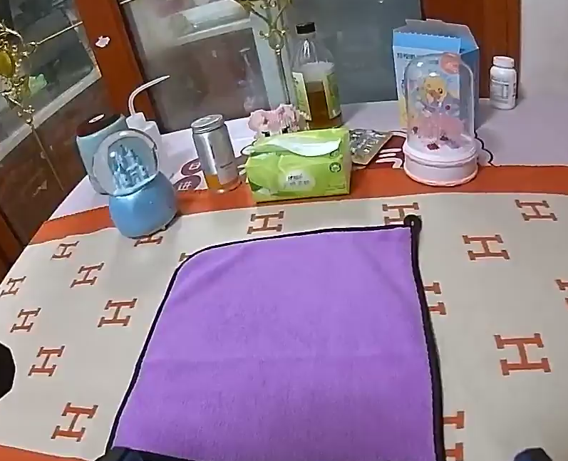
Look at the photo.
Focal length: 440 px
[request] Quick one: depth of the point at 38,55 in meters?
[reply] 0.925
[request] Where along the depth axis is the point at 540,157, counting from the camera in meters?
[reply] 0.596
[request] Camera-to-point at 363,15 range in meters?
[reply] 0.810
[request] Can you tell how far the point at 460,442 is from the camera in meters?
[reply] 0.286
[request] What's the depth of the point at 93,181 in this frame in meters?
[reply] 0.777
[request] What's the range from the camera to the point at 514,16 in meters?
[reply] 0.709
